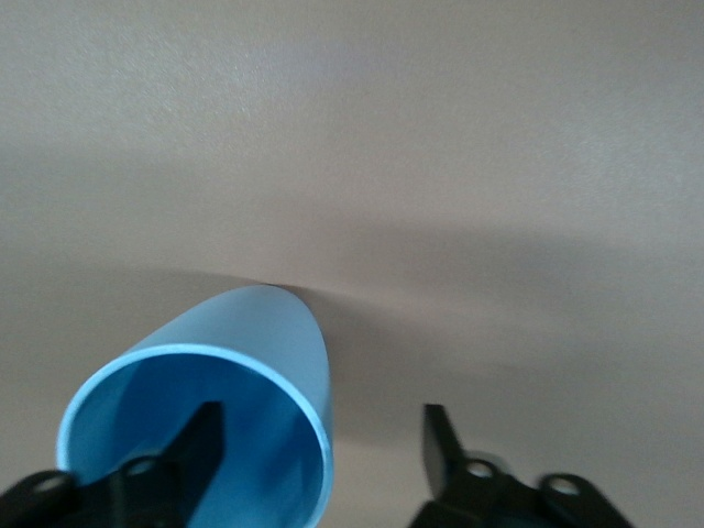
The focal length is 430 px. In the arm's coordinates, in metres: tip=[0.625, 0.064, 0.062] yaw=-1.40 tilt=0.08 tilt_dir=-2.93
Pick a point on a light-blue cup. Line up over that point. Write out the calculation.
Light-blue cup: at (245, 351)
Where the gripper would land: (326, 420)
Offset right in the image ≈ -0.018 m
Offset up in the image ≈ 0.046 m
Image right, in the arm's axes = (cos(yaw), sin(yaw)) = (cos(-1.40), sin(-1.40)) = (0.170, -0.985)
Image up, in the arm's axes = (-sin(yaw), cos(yaw)) = (0.985, 0.170)
Move = offset right × image right + offset up × image up = -0.018 × (0.170, -0.985) + 0.046 × (0.985, 0.170) = (0.042, 0.026) m
Goal = tip + move = (0.625, 0.064) + (0.042, 0.026) = (0.667, 0.090) m
Length of the move = √(0.042² + 0.026²) = 0.049 m
Lined up before the move (within 0.02 m)? 0.049 ≥ 0.02, so no
